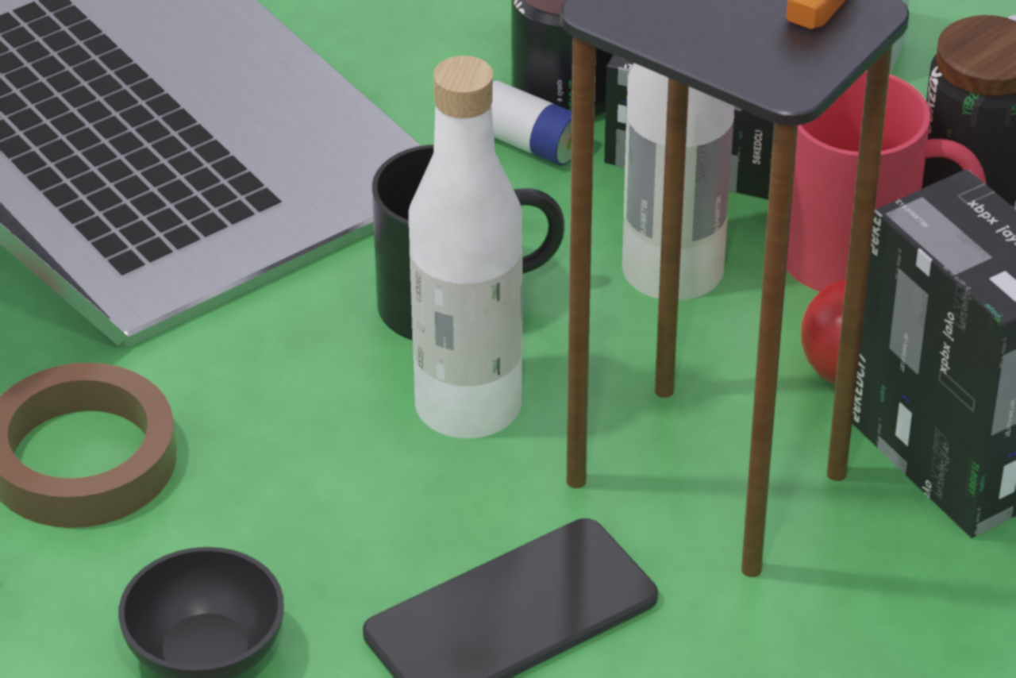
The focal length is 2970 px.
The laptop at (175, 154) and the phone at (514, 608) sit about 0.42 m from each other.
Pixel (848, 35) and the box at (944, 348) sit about 0.22 m from each other.
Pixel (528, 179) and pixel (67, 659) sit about 0.45 m from each other.
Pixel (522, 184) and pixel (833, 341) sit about 0.26 m from each other.
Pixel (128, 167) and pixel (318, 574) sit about 0.35 m from each other.
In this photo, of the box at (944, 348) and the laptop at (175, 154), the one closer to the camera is the box.
